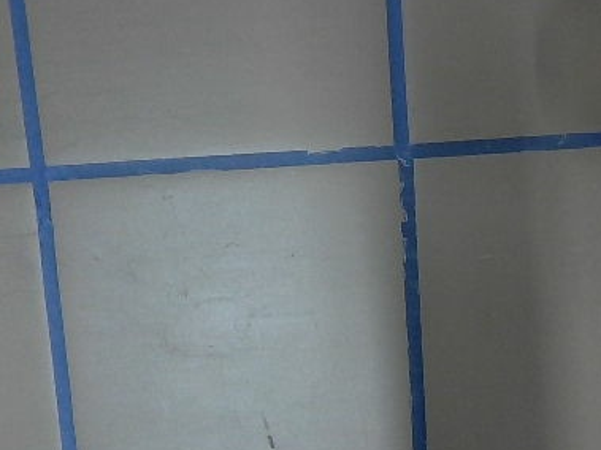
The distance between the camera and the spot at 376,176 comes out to 0.48m.
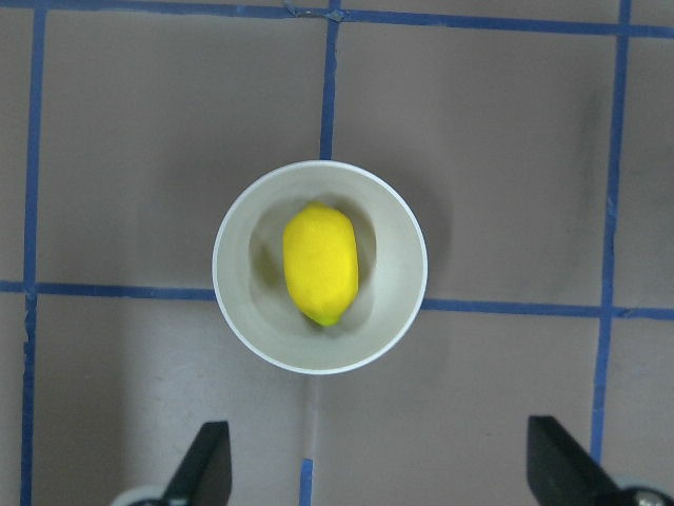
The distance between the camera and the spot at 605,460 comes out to 0.42m.
